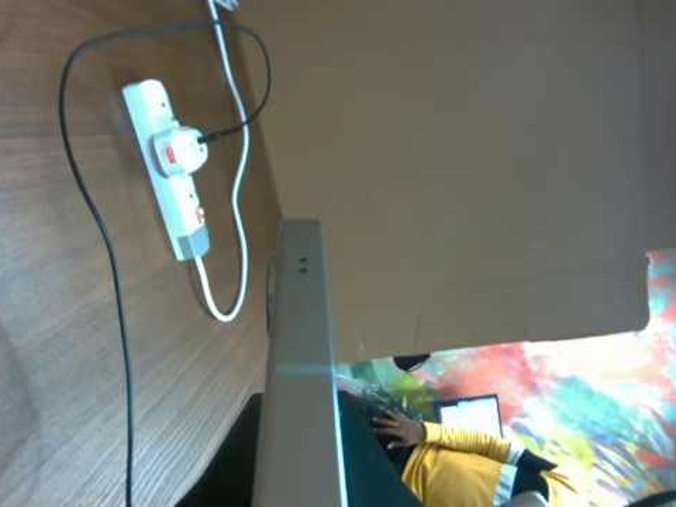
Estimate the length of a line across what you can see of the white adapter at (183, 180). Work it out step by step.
Physical size ~ 20.3 cm
Opposite edges: (152, 80), (205, 251)
Size in the image = sqrt((205 - 152)**2 + (251 - 80)**2) = 179 px
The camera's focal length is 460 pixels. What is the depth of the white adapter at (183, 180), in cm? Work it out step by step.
Depth = focal length * physical size / size in the image = 460 * 20.3 / 179 = 52.2 cm
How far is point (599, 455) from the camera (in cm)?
252.7
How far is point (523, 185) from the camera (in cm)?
81.5
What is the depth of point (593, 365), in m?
2.37
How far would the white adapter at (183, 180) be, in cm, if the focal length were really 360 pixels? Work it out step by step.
Depth = focal length * physical size / size in the image = 360 * 20.3 / 179 = 40.8 cm
